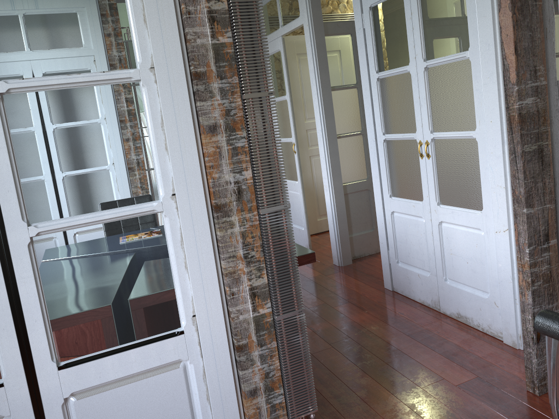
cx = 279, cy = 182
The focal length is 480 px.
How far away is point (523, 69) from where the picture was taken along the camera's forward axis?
2.01 meters

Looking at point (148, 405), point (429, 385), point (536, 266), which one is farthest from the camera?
point (429, 385)

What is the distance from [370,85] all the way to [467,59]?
93 cm

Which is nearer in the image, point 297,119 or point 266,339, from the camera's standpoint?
point 266,339

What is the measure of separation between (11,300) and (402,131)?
2.51 metres

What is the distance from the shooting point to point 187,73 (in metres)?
1.60

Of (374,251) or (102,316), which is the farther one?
(374,251)

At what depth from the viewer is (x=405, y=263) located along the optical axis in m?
3.47

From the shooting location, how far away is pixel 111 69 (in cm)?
152

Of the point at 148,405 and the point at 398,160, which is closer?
the point at 148,405

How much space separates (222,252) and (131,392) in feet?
1.81

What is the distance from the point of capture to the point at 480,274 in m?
2.79

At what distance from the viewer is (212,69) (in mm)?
1606

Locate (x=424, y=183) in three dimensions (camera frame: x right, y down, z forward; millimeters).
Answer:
(929, 3, 3086)

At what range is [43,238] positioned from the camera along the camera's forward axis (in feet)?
4.86

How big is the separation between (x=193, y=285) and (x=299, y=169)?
3.30m

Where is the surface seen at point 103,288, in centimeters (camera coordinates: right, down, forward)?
(-57, 34, 156)

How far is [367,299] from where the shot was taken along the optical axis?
3563 mm

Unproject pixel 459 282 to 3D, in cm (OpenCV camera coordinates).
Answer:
(111, 61, 297)

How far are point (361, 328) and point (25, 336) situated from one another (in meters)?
2.14

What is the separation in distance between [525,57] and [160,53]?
1.48 m

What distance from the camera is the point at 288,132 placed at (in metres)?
4.98

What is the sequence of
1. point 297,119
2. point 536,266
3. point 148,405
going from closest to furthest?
point 148,405 → point 536,266 → point 297,119
